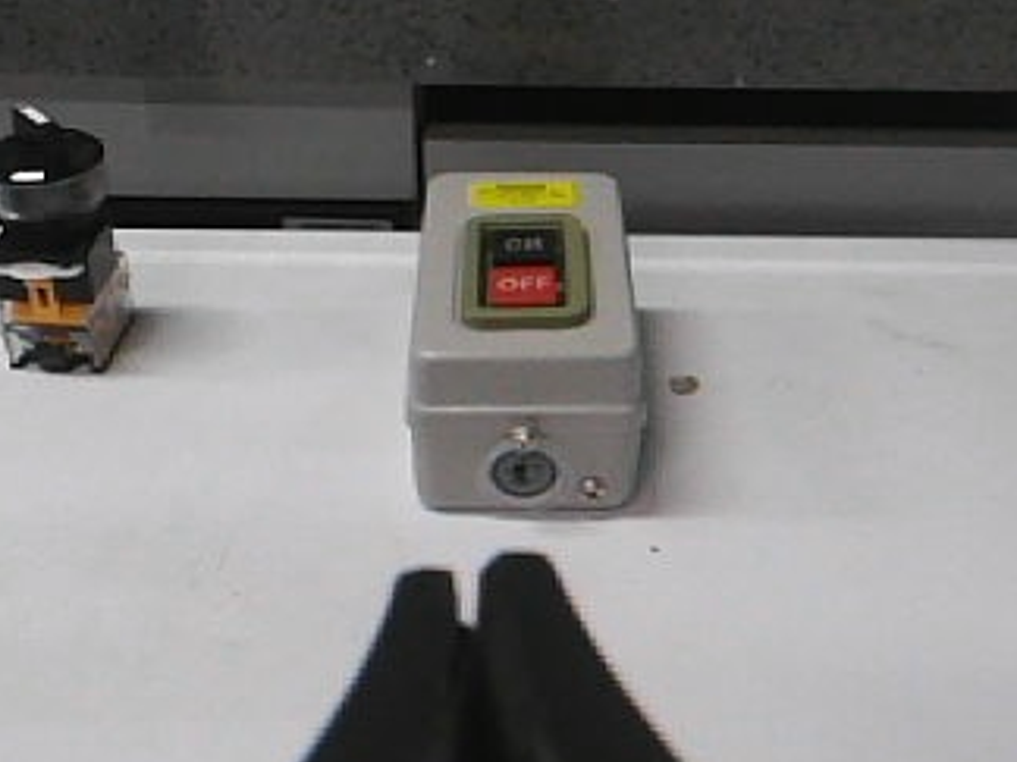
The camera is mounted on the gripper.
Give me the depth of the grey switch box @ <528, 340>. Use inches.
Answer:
approximately 14.8 inches
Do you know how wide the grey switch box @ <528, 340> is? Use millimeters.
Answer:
approximately 57 millimeters
